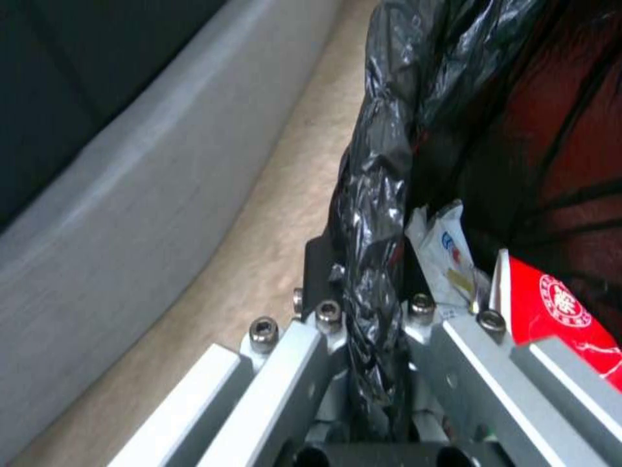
camera range gap the spot at 208,192 over the spot at 147,112: 9.6 cm
the spot at 237,47 depth: 38.4 cm
the spot at 32,327 distance to camera: 26.3 cm
sensor-to-spot at 232,80 distance: 38.8 cm
3D distance between the spot at 232,80 and the spot at 232,76: 0.4 cm
viewer distance to the spot at 232,76: 38.6 cm
depth of the spot at 105,358: 33.8 cm
